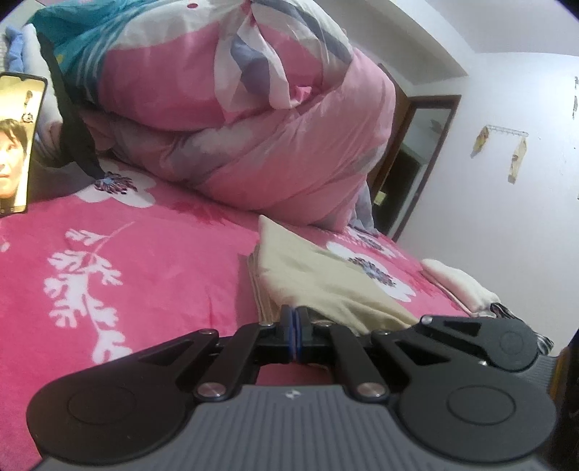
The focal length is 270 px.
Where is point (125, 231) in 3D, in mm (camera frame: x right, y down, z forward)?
(-195, -18, 276)

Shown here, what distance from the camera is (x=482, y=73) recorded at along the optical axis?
5.563 feet

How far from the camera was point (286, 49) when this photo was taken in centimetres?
39.6

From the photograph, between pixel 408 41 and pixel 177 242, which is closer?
pixel 177 242

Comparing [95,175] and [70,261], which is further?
[95,175]

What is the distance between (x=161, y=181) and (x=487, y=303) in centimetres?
97.5

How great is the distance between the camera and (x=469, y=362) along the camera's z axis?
2.44 inches

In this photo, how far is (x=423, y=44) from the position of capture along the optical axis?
194.9cm

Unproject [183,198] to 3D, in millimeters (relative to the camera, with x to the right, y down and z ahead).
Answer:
(-218, -99, 513)

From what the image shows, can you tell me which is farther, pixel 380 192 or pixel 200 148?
pixel 380 192

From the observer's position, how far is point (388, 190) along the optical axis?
3244 millimetres

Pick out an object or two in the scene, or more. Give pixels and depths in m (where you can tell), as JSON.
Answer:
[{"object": "rolled quilt", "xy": [253, 119], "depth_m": 0.469}, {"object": "beige cloth", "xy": [318, 286]}, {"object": "pink bedspread", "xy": [145, 261], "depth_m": 0.244}]

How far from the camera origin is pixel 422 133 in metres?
2.635

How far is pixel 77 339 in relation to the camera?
0.118 m

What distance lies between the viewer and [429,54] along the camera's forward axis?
2.049m

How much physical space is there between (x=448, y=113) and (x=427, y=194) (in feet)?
3.159

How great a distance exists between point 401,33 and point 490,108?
128.7 cm

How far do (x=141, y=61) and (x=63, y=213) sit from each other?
335 millimetres
